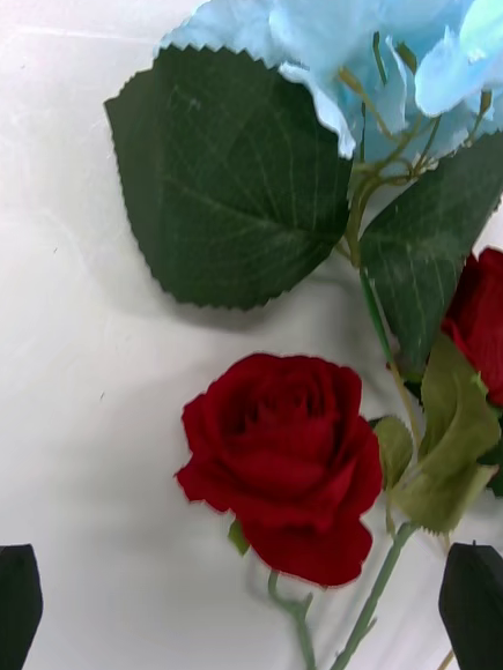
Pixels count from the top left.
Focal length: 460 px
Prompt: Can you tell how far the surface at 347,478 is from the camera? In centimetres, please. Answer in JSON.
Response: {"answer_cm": 17.2}

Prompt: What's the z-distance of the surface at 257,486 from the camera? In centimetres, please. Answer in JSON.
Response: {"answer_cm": 16.2}

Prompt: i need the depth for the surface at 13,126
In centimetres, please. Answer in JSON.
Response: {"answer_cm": 17.5}

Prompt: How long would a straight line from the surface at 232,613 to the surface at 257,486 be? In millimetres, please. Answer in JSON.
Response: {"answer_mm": 117}

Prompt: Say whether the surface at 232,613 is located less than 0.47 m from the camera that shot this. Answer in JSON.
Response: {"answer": true}

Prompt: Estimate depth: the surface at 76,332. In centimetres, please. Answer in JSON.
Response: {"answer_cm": 19.3}

